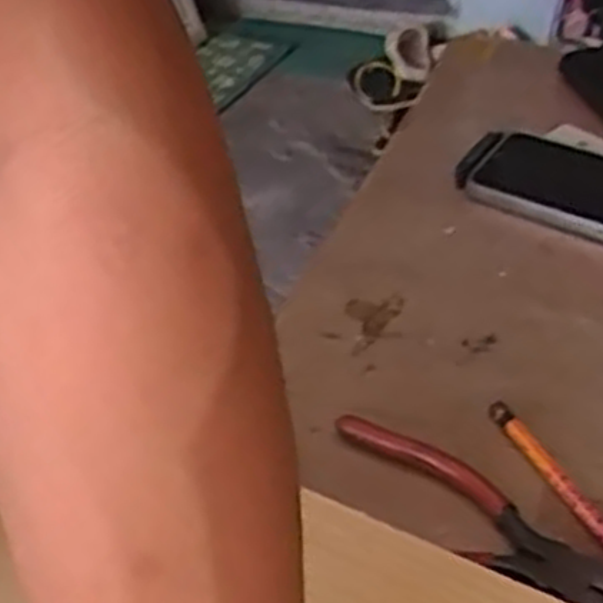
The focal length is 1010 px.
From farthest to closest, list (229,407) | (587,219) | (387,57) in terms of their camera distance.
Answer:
(387,57)
(587,219)
(229,407)

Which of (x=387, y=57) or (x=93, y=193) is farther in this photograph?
(x=387, y=57)

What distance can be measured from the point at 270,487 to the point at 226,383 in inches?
1.23

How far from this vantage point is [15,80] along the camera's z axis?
0.179m

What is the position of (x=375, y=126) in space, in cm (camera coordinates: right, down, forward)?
(17.9, -42.2, 248.8)

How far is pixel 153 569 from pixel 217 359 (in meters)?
0.047

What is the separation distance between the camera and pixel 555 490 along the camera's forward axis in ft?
1.444

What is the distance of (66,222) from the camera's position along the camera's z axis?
0.190 metres

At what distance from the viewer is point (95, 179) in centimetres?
18.6

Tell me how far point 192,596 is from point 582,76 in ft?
2.074

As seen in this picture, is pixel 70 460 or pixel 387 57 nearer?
pixel 70 460

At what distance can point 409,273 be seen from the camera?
57.8 cm

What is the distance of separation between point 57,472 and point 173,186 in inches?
2.53

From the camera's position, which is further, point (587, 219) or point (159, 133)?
point (587, 219)

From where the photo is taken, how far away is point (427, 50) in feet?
8.581

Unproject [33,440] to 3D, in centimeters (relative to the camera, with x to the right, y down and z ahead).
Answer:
(-5.5, 2.9, 20.9)

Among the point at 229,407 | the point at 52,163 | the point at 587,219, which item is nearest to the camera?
the point at 52,163

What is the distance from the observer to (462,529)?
0.440 m

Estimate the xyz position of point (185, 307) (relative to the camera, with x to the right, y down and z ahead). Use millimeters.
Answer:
(-22, 1, 195)

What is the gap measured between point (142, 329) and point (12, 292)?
0.029 m

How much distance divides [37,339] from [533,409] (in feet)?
1.095

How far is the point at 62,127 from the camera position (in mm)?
183

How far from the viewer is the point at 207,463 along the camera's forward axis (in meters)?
0.206
